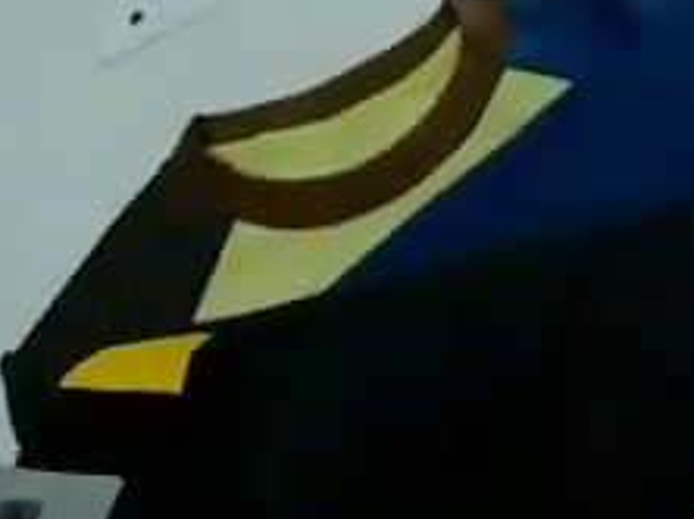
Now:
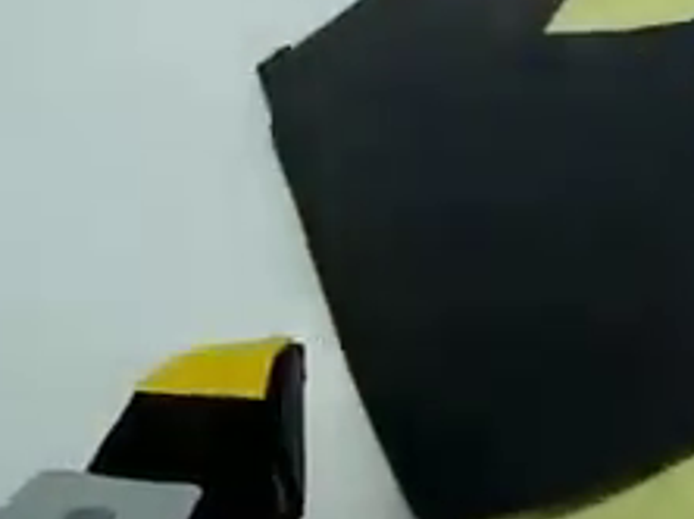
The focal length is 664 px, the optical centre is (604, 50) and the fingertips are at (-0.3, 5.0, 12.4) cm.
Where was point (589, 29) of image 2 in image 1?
[227, 316]
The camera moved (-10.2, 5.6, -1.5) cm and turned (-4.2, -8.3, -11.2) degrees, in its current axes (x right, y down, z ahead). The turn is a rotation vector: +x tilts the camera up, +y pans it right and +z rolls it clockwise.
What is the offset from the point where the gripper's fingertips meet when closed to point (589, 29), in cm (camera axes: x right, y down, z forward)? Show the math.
In image 1: (227, 316)
Lens distortion: too large to triangulate
Depth: about 21.3 cm
Right of the camera = (x - centre x) * depth / focal length = (589 - 604) * 21.3 / 664 = -0.5 cm
Down from the camera = (y - centre y) * depth / focal length = (29 - 50) * 21.3 / 664 = -0.7 cm
From the fingertips = (right, down, depth) - fingertips = (-0.5, -0.7, 21.3) - (-0.3, 5.0, 12.4) = (-0.2, -5.7, 8.9) cm
Between the fingers? no
